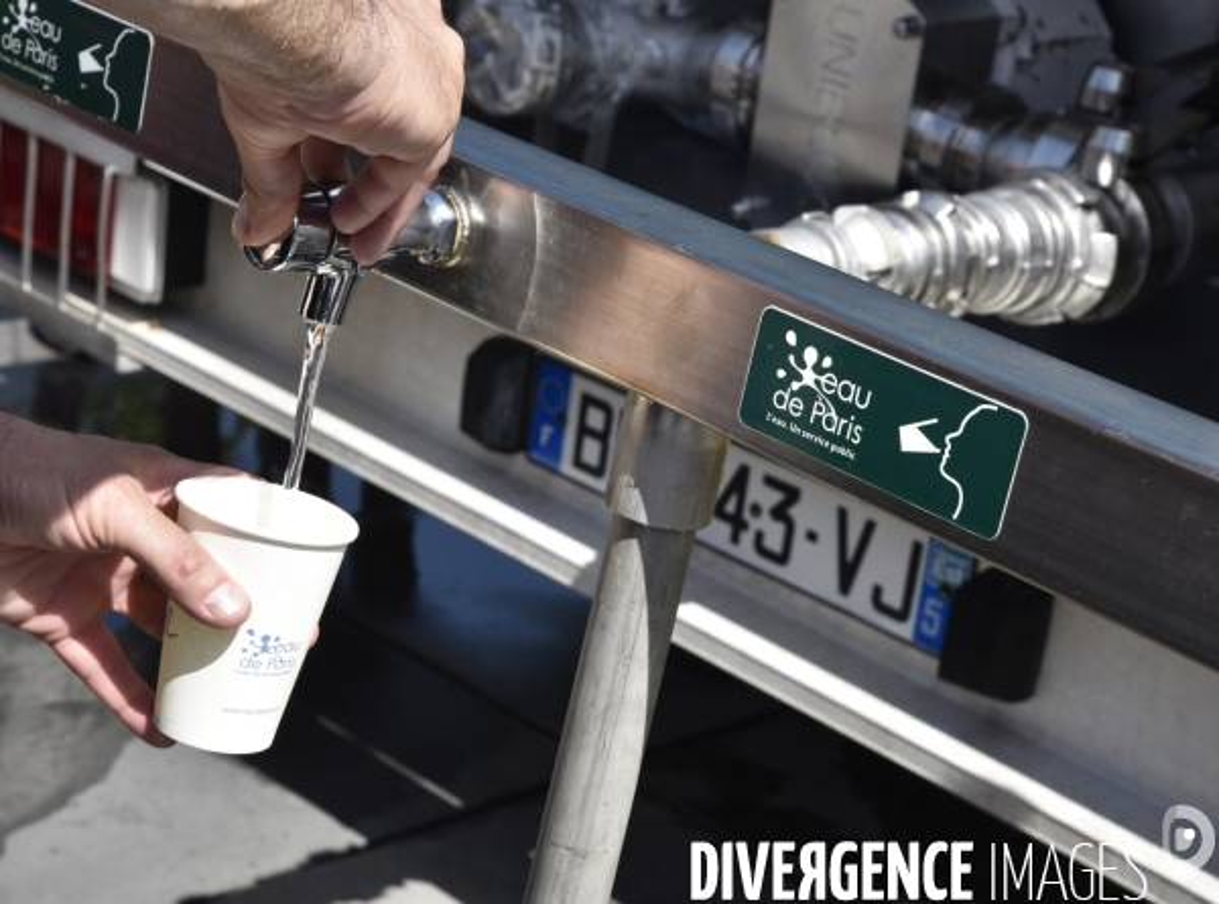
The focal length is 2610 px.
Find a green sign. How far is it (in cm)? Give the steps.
Pixel: (884, 421)
Endpoints: (752, 358), (1010, 484)
Apparent span = √((1010 − 752)² + (484 − 358)²) = 287 px
Physical span ≈ 19.2 cm
Distance from the camera = focal length × physical span / apparent span = 2610 × 19.2 / 287 = 174.6 cm
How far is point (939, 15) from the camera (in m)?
2.75
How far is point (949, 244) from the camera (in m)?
2.35
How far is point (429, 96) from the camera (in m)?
1.76
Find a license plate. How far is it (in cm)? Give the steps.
Pixel: (773, 519)
Endpoints: (537, 405), (951, 604)
Apparent span = √((951 − 537)² + (604 − 405)²) = 459 px
Physical span ≈ 44.4 cm
Distance from the camera = focal length × physical span / apparent span = 2610 × 44.4 / 459 = 252.5 cm
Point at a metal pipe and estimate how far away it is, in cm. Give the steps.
Pixel: (994, 248)
Endpoints: (758, 232), (1148, 252)
Apparent span = √((1148 − 758)² + (252 − 232)²) = 391 px
Physical span ≈ 36.6 cm
Distance from the camera = focal length × physical span / apparent span = 2610 × 36.6 / 391 = 244.3 cm
